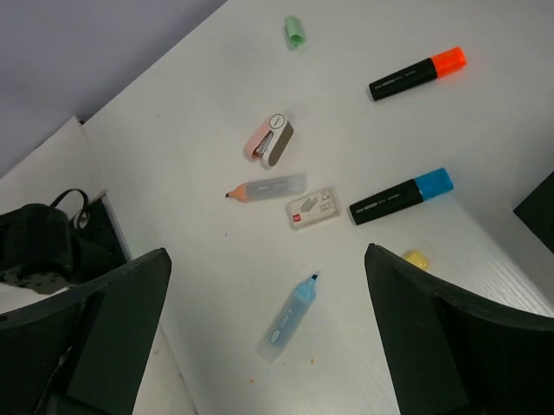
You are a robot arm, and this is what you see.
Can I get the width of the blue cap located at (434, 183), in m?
0.030 meters

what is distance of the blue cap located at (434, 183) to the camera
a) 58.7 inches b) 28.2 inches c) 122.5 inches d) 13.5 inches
d

